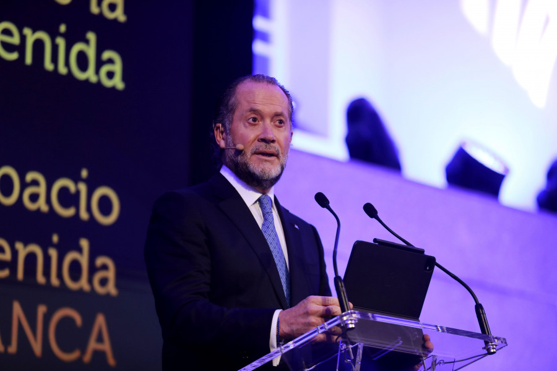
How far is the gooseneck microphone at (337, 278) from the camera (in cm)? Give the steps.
Opposite edges: (323, 194), (354, 328)
Actual size parallel to the image plane ≈ 26.1 cm
Apparent size = sqrt((354 - 323)^2 + (328 - 194)^2) = 138 px
Focal length ≈ 3380 px
Depth = focal length * actual size / apparent size = 3380 * 26.1 / 138 = 639.3 cm
